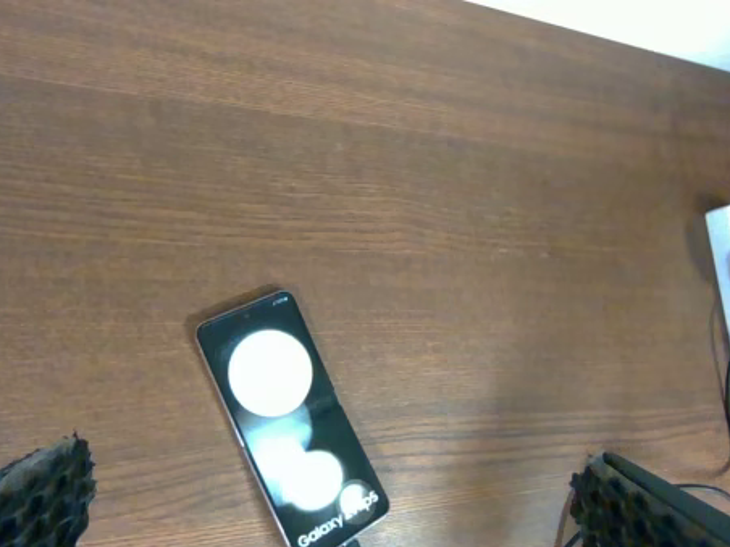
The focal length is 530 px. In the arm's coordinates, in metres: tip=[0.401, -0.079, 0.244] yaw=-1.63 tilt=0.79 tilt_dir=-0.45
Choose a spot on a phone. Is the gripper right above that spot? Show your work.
Phone: pixel (296, 434)
Spot straight below the gripper: (193, 443)
Error right in the image ≈ 0.064 m
Error up in the image ≈ 0.006 m
Image right, in the arm's axes = (cos(yaw), sin(yaw)) = (cos(-1.63), sin(-1.63)) = (-0.059, -0.998)
Image up, in the arm's axes = (-sin(yaw), cos(yaw)) = (0.998, -0.059)
Move = error right × image right + error up × image up = 0.064 × (-0.059, -0.998) + 0.006 × (0.998, -0.059) = (0.002, -0.064) m
Goal = tip + move = (0.401, -0.079) + (0.002, -0.064) = (0.403, -0.143) m
Length of the move = √(0.002² + (-0.064)²) = 0.064 m
Lined up (within 0.02 m)? 0.064 ≥ 0.02, so no
